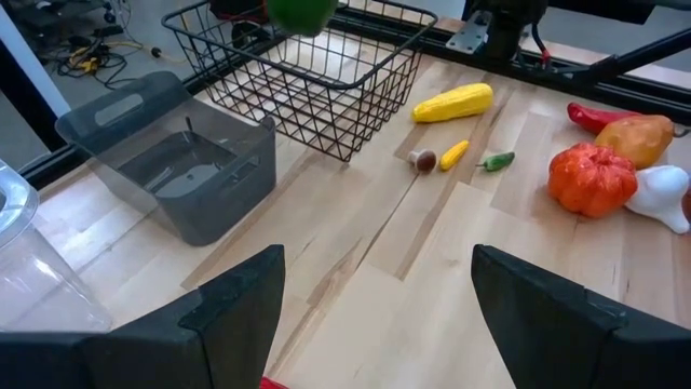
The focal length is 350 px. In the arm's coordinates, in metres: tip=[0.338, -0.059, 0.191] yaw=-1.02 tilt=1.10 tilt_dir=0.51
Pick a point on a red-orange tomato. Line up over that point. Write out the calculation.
Red-orange tomato: at (594, 184)
Where the gripper would land: below the image
Gap right in the image ≈ 0.249 m
Gap up in the image ≈ 0.189 m
Image right, in the arm's axes = (cos(yaw), sin(yaw)) = (cos(-1.02), sin(-1.02)) = (0.523, -0.852)
Image up, in the arm's axes = (-sin(yaw), cos(yaw)) = (0.852, 0.523)
Move = gap right × image right + gap up × image up = 0.249 × (0.523, -0.852) + 0.189 × (0.852, 0.523) = (0.291, -0.113) m
Goal = tip + move = (0.338, -0.059) + (0.291, -0.113) = (0.629, -0.172) m
Distance to move = √(0.291² + (-0.113)²) = 0.312 m
Lined up to begin with (within 0.02 m)? 0.312 ≥ 0.02, so no
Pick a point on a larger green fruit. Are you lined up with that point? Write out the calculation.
Larger green fruit: at (300, 16)
Where the gripper would land: below the image
Gap right in the image ≈ -0.056 m
Gap up in the image ≈ 0.325 m
Image right, in the arm's axes = (cos(yaw), sin(yaw)) = (cos(-1.02), sin(-1.02)) = (0.523, -0.852)
Image up, in the arm's axes = (-sin(yaw), cos(yaw)) = (0.852, 0.523)
Move = gap right × image right + gap up × image up = -0.056 × (0.523, -0.852) + 0.325 × (0.852, 0.523) = (0.248, 0.218) m
Goal = tip + move = (0.338, -0.059) + (0.248, 0.218) = (0.586, 0.159) m
Distance to move = √(0.248² + 0.218²) = 0.330 m
Lined up (within 0.02 m)? 0.330 ≥ 0.02, so no
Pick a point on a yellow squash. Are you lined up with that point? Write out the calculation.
Yellow squash: at (466, 101)
Where the gripper would land: below the image
Gap right in the image ≈ 0.163 m
Gap up in the image ≈ 0.363 m
Image right, in the arm's axes = (cos(yaw), sin(yaw)) = (cos(-1.02), sin(-1.02)) = (0.523, -0.852)
Image up, in the arm's axes = (-sin(yaw), cos(yaw)) = (0.852, 0.523)
Move = gap right × image right + gap up × image up = 0.163 × (0.523, -0.852) + 0.363 × (0.852, 0.523) = (0.395, 0.051) m
Goal = tip + move = (0.338, -0.059) + (0.395, 0.051) = (0.733, -0.008) m
Distance to move = √(0.395² + 0.051²) = 0.398 m
Lined up (within 0.02 m)? 0.398 ≥ 0.02, so no
